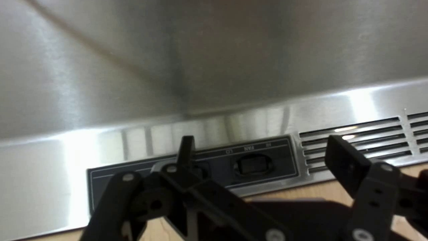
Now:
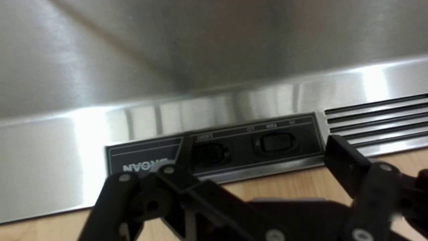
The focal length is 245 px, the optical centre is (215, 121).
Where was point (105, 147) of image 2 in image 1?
[87, 170]
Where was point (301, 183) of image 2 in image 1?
hidden
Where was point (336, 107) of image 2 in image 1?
[310, 130]
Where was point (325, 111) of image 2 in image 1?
[300, 134]
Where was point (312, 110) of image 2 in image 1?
[288, 133]
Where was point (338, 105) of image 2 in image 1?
[311, 129]
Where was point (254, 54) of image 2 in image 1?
[231, 84]
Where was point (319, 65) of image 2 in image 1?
[293, 92]
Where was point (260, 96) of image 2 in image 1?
[239, 120]
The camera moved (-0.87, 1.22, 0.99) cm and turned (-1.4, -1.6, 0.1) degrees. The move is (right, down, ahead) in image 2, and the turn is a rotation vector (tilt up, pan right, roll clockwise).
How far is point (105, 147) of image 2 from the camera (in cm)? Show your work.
Match in image 1: (87, 170)
Lens distortion: small
With the camera's turn undone = (87, 170) rotated by (1.4, 1.6, -0.1) degrees = (96, 163)
Disparity in y = 163 − 147 = 16 px
Pixels from centre = 163 − 121 = 42 px
Depth = (focal length × move down − pixels from centre × move ahead) ÷ disparity = (245 × 1.22 − 42 × 0.99) ÷ 16 = (298.9 − 41.58) ÷ 16 = 257.32 ÷ 16 = 16.1 cm
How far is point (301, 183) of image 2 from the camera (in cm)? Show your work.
Match in image 1: hidden, so can't triangulate
Depth ≈ 16.6 cm
